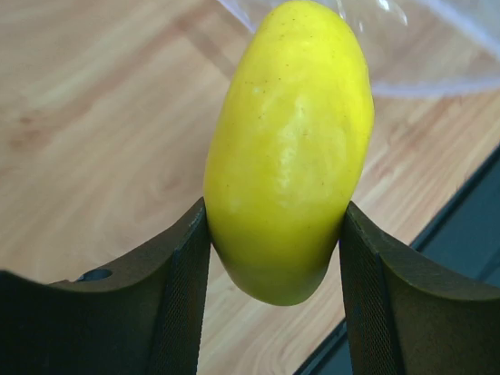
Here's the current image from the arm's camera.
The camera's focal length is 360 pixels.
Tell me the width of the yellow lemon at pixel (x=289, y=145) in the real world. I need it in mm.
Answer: about 54 mm
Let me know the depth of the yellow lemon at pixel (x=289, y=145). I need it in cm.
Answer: about 10.9 cm
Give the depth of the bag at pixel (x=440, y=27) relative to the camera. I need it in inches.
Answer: about 13.1 in
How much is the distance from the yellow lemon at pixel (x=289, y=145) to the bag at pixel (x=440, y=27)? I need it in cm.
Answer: about 29.5 cm
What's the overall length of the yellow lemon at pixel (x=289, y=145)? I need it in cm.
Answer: about 10.9 cm
